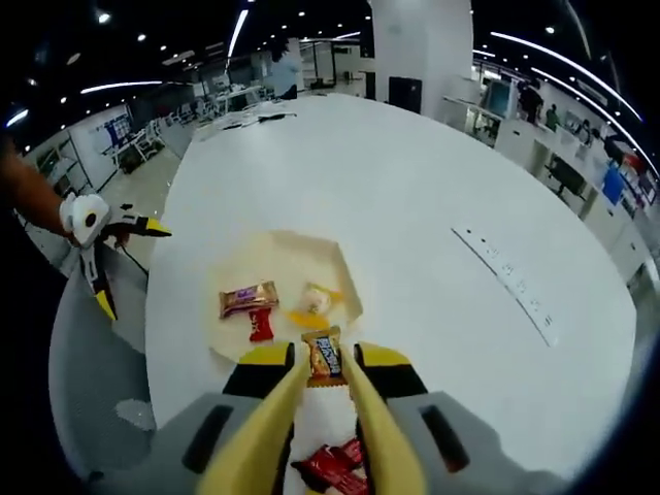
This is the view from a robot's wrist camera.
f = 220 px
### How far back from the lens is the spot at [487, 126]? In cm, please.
220.4 centimetres

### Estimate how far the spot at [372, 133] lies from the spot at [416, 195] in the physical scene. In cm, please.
41.0 centimetres

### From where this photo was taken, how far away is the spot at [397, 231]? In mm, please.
362 millimetres

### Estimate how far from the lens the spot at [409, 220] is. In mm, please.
378 millimetres

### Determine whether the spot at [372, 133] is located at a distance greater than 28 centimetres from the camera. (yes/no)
yes

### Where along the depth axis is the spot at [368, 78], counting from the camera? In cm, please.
264.0 centimetres

